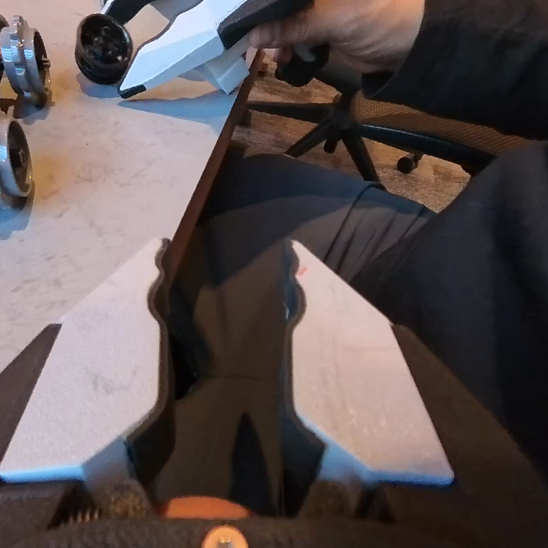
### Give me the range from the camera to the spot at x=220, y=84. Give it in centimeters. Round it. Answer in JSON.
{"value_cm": 25}

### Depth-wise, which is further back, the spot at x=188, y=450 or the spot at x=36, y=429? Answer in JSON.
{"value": "spot at x=188, y=450"}

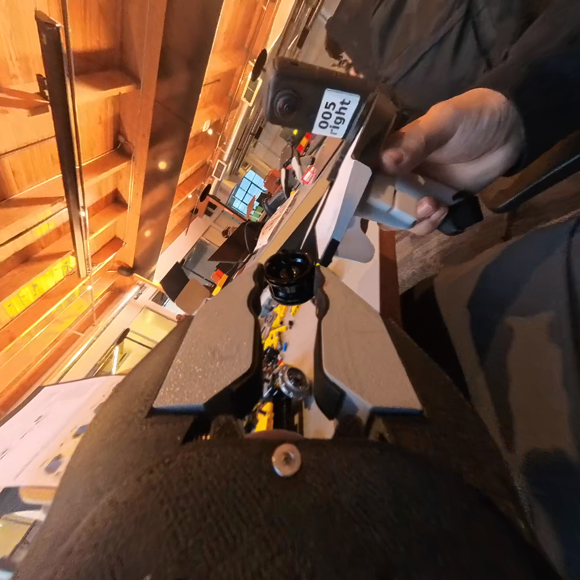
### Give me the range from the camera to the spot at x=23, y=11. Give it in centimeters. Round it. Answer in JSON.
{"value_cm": 214}

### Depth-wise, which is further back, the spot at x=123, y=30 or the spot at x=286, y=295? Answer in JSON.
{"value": "spot at x=123, y=30"}

